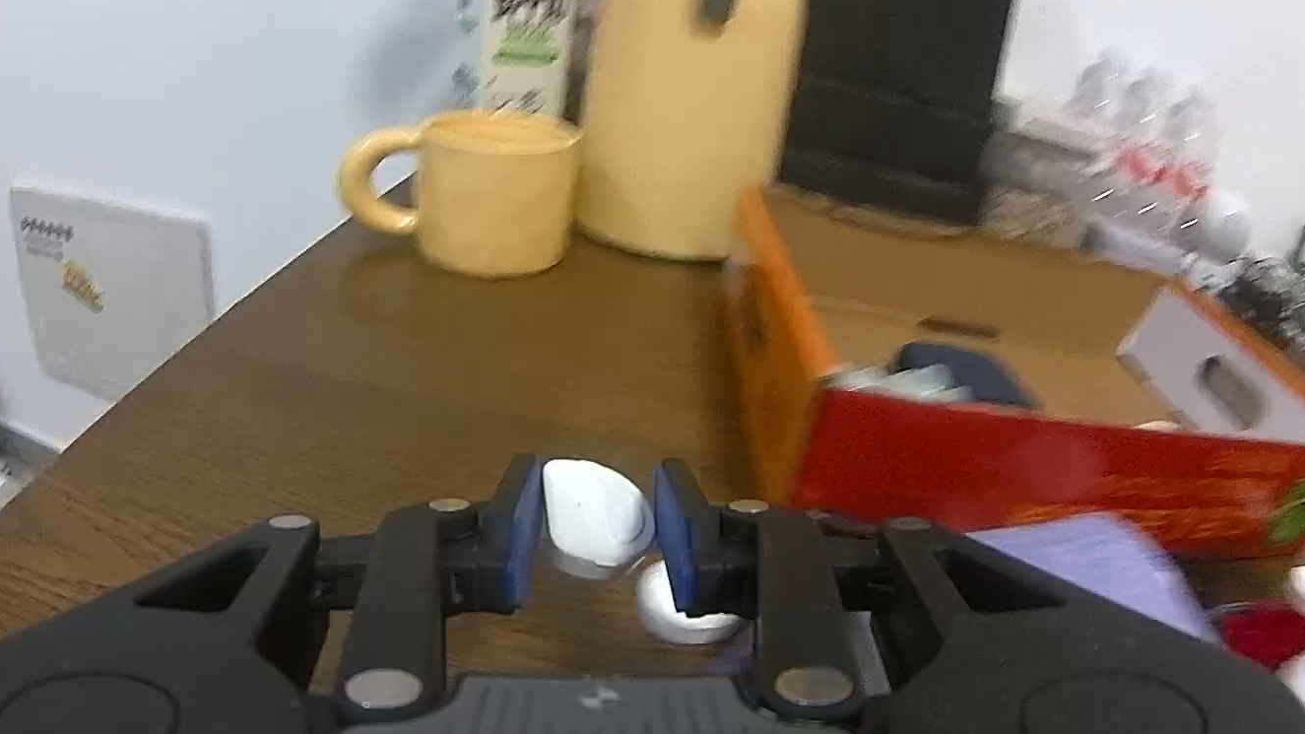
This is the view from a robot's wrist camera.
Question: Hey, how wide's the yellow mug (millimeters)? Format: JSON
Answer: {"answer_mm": 145}

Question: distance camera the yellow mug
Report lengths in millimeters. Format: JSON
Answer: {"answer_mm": 400}

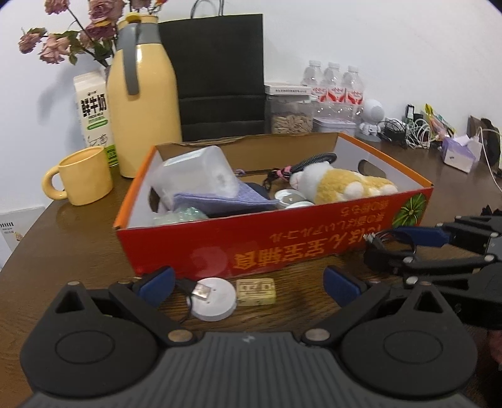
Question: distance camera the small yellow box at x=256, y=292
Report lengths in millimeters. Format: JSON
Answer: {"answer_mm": 180}

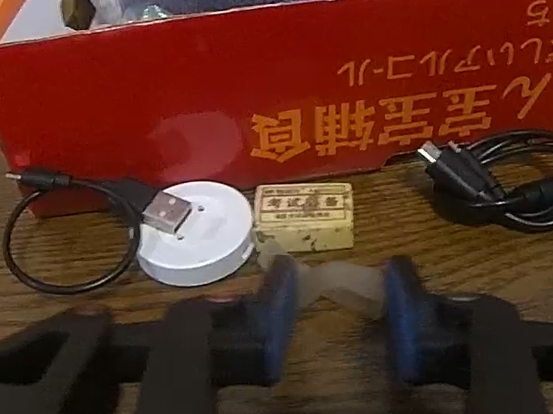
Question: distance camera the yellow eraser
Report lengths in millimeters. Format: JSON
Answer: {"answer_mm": 183}

